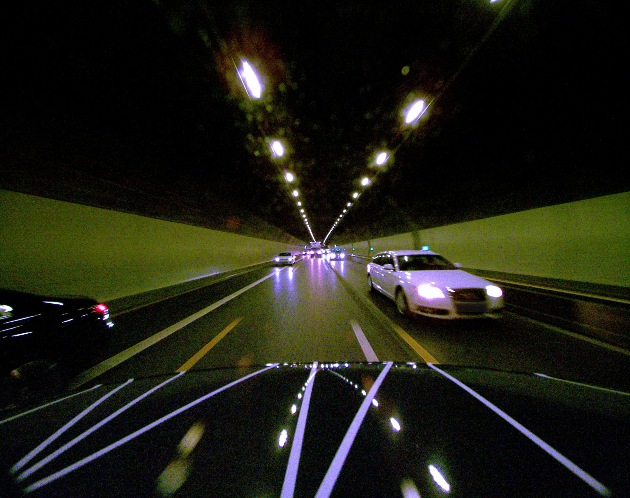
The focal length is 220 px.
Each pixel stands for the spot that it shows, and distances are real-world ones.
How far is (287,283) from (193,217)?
6132mm

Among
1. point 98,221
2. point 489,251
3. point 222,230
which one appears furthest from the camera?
point 222,230

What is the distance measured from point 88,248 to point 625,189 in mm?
16564

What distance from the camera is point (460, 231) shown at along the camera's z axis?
49.0ft

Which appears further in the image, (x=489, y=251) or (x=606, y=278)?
(x=489, y=251)

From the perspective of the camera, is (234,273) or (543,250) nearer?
(543,250)

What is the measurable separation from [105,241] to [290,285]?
6932 mm

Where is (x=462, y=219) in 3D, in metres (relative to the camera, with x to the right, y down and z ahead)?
(9.51, -2.08, 14.37)

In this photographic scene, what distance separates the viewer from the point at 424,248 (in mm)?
20273

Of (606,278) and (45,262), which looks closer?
(45,262)

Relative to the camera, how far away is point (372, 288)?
7320 mm

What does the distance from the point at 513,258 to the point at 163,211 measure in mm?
16567

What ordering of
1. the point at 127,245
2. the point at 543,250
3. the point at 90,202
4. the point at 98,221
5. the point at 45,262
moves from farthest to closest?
the point at 543,250
the point at 127,245
the point at 98,221
the point at 90,202
the point at 45,262

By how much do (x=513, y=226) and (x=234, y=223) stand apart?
17228 millimetres

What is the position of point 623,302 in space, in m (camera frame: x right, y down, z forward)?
(8.24, 1.38, 5.94)

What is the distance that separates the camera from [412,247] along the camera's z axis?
2305 centimetres

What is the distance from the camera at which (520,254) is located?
1061 centimetres

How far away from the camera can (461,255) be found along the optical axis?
14941 millimetres

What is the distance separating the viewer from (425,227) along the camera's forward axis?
1934 centimetres

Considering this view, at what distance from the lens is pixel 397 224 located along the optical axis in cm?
2493

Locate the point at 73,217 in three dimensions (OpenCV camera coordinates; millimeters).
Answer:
(-6867, -964, 6260)

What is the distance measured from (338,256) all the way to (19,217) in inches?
1123

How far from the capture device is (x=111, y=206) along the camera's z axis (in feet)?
23.6
